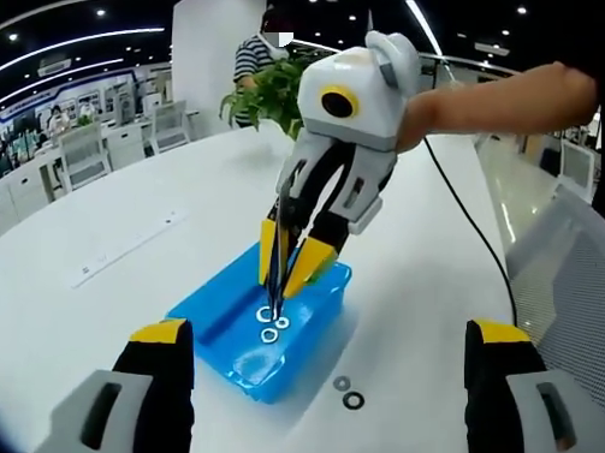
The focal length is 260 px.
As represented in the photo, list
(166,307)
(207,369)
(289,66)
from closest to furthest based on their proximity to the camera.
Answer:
(207,369), (166,307), (289,66)

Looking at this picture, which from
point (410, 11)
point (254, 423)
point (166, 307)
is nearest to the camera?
point (254, 423)

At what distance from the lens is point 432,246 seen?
375 millimetres

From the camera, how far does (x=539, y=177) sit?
115.64 inches

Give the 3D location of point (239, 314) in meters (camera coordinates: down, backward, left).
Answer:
(0.102, -0.278, 0.074)

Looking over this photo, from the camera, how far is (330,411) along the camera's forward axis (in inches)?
7.10

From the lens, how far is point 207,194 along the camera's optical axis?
1.866 feet

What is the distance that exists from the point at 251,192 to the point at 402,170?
43.3cm

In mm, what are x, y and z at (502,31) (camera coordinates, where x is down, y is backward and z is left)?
(-3539, -2471, -3550)

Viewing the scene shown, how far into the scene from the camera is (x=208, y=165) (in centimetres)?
75.6

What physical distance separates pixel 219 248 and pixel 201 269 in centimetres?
5.5

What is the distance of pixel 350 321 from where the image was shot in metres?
0.269

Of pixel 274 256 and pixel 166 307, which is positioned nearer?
pixel 274 256

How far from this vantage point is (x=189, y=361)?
0.268 feet

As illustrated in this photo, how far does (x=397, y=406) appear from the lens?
0.575 ft

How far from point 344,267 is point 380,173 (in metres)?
0.124

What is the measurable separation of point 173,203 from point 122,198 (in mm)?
200

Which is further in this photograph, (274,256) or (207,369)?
(207,369)

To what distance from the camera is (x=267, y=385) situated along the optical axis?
166mm

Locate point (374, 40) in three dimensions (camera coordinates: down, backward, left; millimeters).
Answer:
(-135, -143, -49)

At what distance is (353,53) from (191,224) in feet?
1.348

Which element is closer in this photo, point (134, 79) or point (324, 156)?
point (324, 156)

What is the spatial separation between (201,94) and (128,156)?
4.199ft
